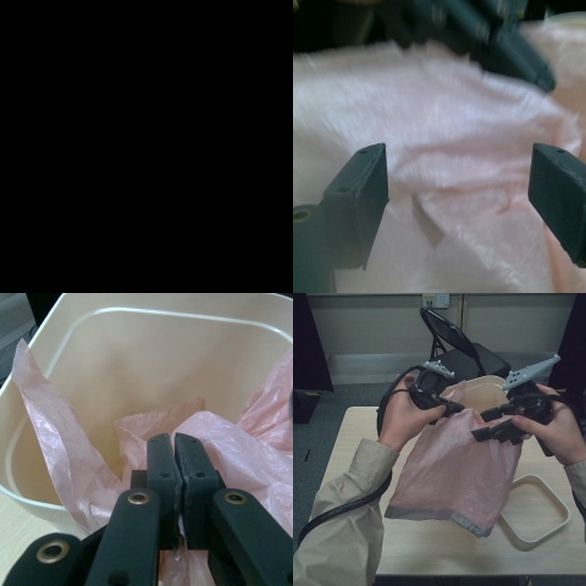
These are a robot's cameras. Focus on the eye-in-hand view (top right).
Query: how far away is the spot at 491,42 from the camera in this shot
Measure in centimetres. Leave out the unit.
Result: 13.3
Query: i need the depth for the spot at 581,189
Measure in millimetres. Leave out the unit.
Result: 71
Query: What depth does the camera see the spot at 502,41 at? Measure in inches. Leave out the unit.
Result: 5.1
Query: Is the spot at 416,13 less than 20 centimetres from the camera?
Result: yes
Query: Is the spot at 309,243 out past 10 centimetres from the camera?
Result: no
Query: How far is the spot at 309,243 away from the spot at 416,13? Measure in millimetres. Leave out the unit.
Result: 110
